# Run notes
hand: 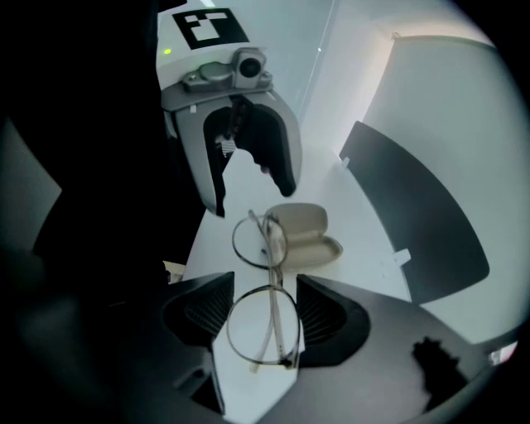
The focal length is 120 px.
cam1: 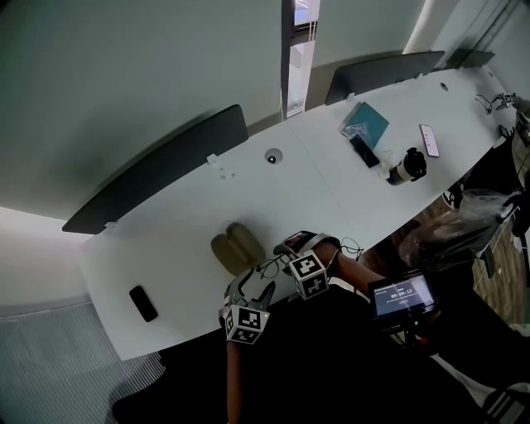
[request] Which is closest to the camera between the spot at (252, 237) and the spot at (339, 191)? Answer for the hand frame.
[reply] The spot at (252, 237)
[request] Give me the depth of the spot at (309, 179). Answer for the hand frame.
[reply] Approximately 46.7 cm
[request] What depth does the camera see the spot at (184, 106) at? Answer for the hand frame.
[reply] Approximately 8.7 cm
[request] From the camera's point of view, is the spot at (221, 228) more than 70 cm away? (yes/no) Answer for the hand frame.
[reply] No
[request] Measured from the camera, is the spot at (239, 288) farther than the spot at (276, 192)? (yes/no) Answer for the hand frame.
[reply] No
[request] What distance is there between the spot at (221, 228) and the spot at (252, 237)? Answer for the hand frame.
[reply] Approximately 7.7 cm
